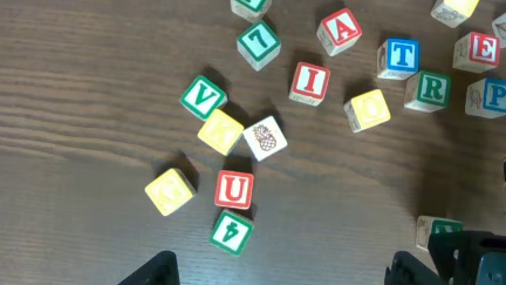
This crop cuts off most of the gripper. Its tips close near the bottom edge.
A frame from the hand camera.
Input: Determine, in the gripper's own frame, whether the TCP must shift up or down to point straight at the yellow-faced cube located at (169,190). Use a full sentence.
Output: In the gripper's own frame, the vertical direction toward the yellow-faced cube located at (169,190) is down.
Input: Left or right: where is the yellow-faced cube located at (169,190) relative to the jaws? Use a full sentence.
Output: Horizontally, the yellow-faced cube located at (169,190) is offset from the gripper to the left.
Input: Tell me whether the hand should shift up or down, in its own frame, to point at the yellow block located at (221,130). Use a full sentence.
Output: To aim directly at the yellow block located at (221,130), the end effector must shift, in its own frame, down.
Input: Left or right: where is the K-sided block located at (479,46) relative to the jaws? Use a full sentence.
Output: Horizontally, the K-sided block located at (479,46) is offset from the gripper to the right.
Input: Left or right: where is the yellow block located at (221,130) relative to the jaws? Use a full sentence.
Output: Horizontally, the yellow block located at (221,130) is offset from the gripper to the left.
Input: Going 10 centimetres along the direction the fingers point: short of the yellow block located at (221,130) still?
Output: Yes
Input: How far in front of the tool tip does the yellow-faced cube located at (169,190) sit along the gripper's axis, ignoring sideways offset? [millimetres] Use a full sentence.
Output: Ignoring sideways offset, the yellow-faced cube located at (169,190) is ahead of the fingertips along the approach axis by 201 millimetres.
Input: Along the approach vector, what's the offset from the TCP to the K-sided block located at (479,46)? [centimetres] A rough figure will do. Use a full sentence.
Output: The approach-axis offset between the TCP and the K-sided block located at (479,46) is 29 centimetres.
